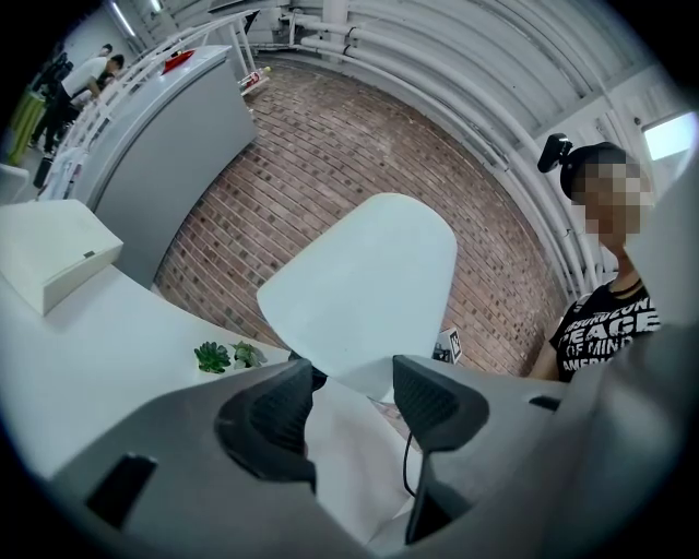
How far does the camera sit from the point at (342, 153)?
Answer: 85.6 cm
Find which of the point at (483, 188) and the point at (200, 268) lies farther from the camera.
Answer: The point at (483, 188)
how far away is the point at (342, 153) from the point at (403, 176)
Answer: 39.9 cm
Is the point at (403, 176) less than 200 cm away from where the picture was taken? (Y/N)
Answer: Y
